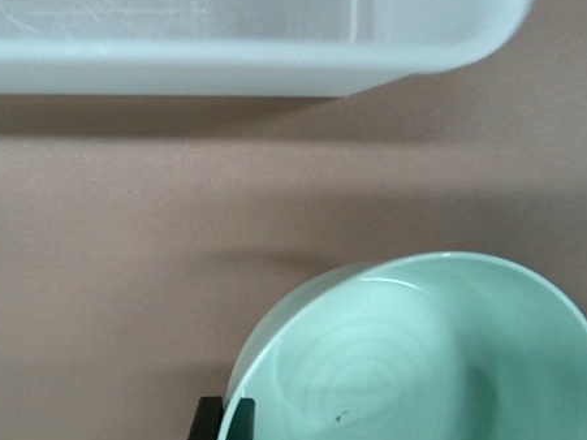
I need to know which is nearer the camera, point <561, 4> or point <290, 86>.
The nearer one is point <290, 86>.
Give the 3D distance separating point <510, 65> and the bowl located at <422, 395>.
They're about 12.8 cm apart.
If I'm looking through this camera, how far away is the bowl located at <422, 395>?
About 18.4 cm from the camera.
Could you check if point <510, 65> is closer to the camera than 10 cm?
No.
